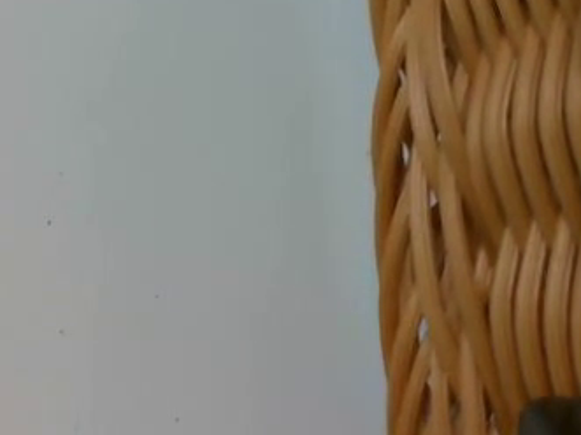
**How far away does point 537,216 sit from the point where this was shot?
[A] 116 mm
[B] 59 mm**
[A]

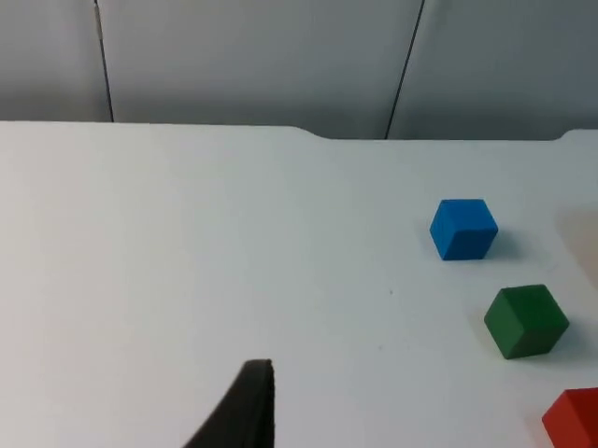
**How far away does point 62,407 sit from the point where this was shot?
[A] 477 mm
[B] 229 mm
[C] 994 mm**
[A]

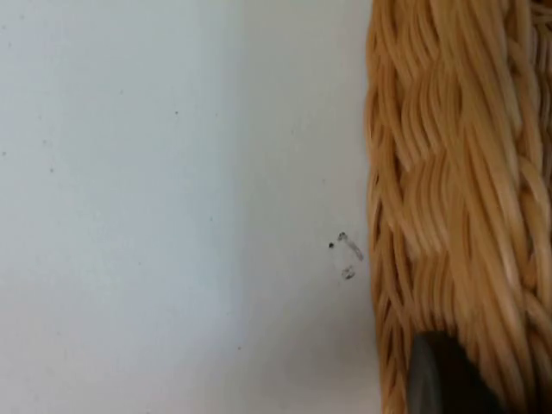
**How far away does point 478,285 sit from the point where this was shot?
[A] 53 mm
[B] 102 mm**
[B]

